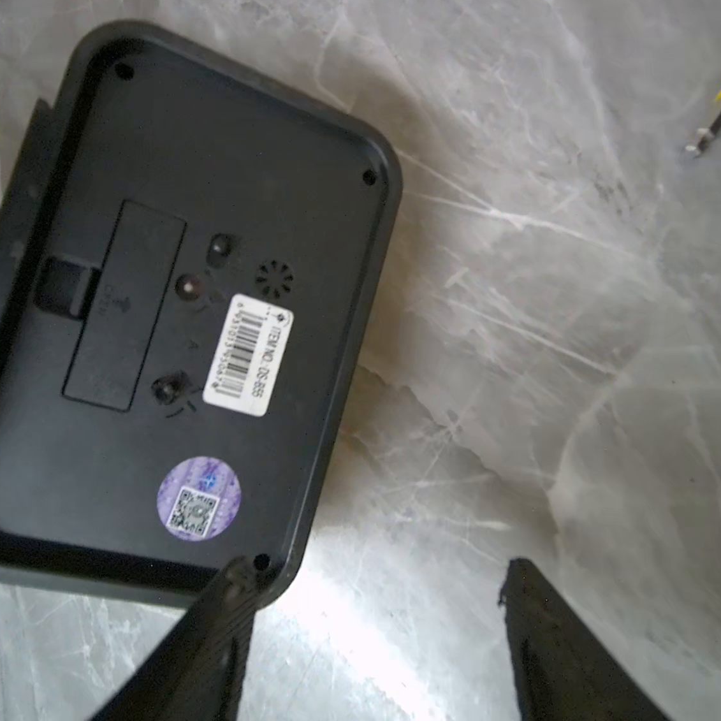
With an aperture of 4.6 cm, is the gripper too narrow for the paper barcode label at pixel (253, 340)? Nope
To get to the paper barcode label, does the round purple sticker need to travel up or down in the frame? Up
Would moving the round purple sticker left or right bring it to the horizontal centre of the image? Right
